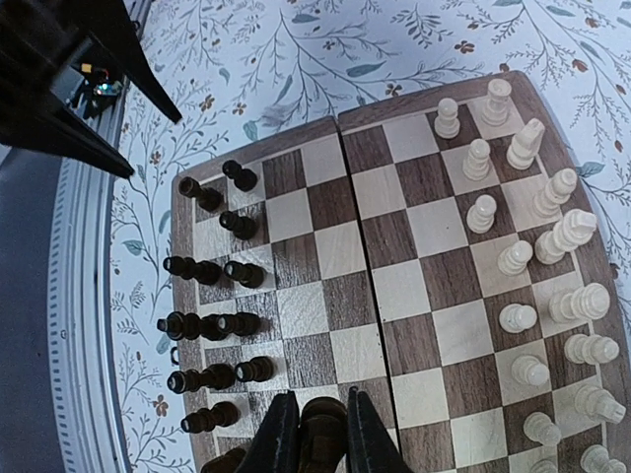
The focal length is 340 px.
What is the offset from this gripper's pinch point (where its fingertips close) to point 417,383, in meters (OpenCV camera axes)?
(0.052, 0.028, 0.070)

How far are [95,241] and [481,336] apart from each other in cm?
36.6

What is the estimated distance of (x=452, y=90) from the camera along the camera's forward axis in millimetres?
203

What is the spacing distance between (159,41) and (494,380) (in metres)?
0.534

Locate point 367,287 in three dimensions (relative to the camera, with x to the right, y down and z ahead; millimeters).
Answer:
(28, 30, 186)

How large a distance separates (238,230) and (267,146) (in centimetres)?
6.8

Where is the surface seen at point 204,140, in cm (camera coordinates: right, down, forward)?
(-10.5, -8.8, 29.5)

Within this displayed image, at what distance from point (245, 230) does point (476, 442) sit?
0.618ft

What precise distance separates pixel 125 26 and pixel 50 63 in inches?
1.49

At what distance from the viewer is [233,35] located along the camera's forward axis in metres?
0.333

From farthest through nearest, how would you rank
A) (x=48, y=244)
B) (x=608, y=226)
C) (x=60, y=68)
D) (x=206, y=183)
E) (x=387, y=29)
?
1. (x=48, y=244)
2. (x=387, y=29)
3. (x=206, y=183)
4. (x=608, y=226)
5. (x=60, y=68)

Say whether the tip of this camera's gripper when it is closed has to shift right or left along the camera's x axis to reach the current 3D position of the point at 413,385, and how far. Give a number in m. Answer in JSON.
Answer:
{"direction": "right", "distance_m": 0.050}

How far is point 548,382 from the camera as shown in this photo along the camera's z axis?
13.9 centimetres

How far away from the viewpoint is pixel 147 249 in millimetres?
282

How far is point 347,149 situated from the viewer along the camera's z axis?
0.702 ft

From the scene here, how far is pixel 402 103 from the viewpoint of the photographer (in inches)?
8.30

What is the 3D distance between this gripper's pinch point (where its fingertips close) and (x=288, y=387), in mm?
100

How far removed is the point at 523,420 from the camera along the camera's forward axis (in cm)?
13.8

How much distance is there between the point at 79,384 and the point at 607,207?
496mm

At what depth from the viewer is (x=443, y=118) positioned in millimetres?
179

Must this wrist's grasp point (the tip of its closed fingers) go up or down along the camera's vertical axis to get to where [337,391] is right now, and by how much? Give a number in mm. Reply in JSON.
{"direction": "down", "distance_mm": 36}

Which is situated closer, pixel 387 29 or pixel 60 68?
pixel 60 68

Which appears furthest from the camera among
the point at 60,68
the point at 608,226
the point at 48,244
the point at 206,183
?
the point at 48,244

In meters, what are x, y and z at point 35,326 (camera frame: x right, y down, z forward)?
(-0.370, 0.121, 0.321)

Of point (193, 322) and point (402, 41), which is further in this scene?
point (402, 41)

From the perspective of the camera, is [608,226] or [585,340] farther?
[608,226]

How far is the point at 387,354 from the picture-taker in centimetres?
17.3
